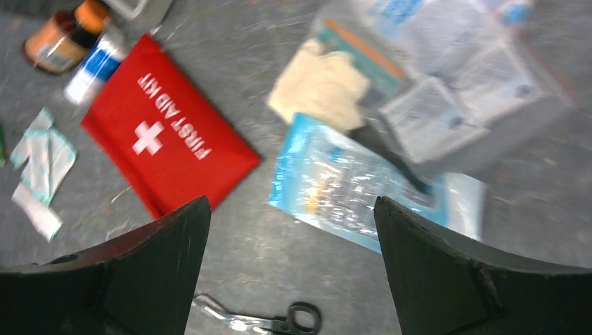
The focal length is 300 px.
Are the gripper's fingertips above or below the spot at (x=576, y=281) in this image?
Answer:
Above.
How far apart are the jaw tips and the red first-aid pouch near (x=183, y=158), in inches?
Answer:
Roughly 7.3 inches.
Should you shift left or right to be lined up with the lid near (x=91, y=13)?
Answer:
Left.
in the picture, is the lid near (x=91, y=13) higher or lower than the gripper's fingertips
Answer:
Higher.
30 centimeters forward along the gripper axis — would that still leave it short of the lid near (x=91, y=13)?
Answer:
No.
